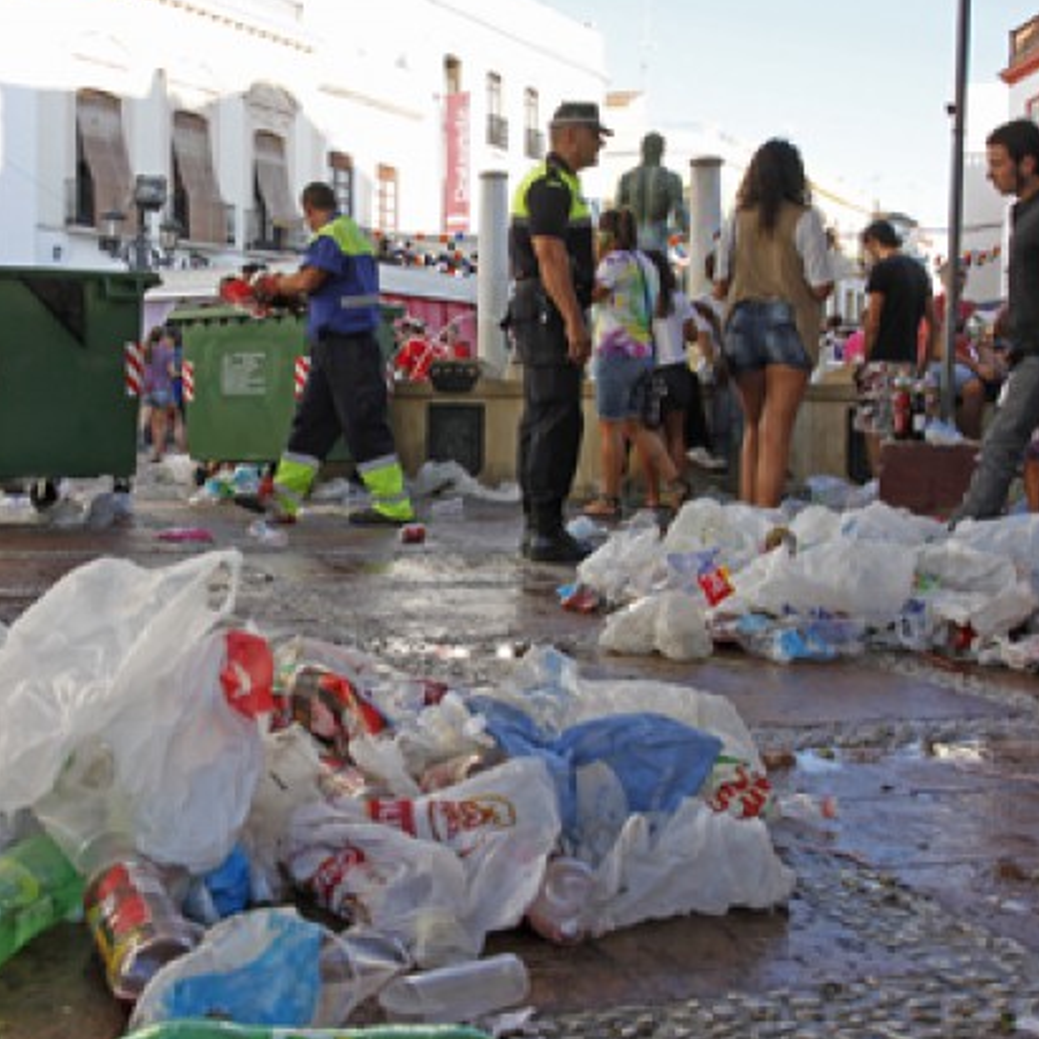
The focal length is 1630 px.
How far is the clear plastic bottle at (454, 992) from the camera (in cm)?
178.7
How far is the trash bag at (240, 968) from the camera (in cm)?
168.0
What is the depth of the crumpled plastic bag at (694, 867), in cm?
214.6
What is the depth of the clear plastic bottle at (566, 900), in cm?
203.7
